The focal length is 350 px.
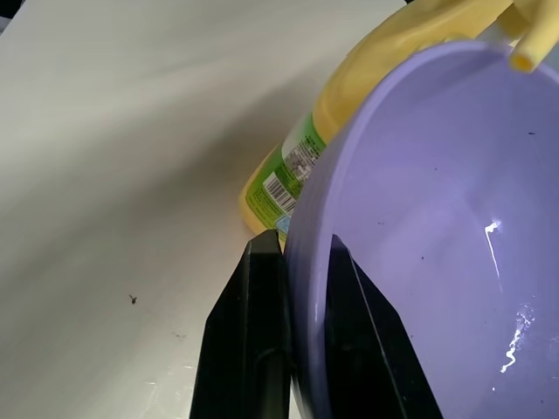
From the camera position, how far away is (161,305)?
231 mm

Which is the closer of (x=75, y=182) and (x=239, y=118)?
(x=75, y=182)

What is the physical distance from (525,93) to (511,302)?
93 millimetres

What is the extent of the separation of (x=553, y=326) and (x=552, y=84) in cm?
10.8

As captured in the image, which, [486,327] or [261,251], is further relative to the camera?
[486,327]

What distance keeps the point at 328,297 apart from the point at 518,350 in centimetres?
13.9

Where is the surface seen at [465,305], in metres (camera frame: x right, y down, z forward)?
(0.082, 0.041, 0.146)

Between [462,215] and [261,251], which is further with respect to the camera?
[462,215]

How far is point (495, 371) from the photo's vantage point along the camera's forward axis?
14.9 cm

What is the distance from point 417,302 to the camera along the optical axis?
13.5 centimetres

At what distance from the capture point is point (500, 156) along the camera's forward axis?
0.141m

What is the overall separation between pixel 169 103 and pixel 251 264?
26.5cm

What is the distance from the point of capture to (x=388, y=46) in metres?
0.159

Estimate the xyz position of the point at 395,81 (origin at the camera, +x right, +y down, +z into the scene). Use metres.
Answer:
(0.028, -0.030, 0.079)

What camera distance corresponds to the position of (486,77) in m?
0.109

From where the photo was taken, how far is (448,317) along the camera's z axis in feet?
0.464

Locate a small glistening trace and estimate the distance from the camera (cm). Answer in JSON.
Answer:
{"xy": [511, 345], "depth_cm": 15.2}

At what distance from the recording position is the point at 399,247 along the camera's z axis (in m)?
0.133
